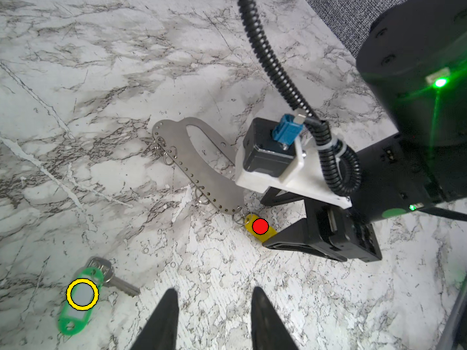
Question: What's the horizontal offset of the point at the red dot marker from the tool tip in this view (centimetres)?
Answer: right by 5.9

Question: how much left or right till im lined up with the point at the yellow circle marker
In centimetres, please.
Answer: left by 11.2

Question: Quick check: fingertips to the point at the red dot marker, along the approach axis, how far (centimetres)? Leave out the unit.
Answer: 14.8

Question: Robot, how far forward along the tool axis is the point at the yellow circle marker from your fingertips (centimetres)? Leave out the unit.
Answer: 6.7

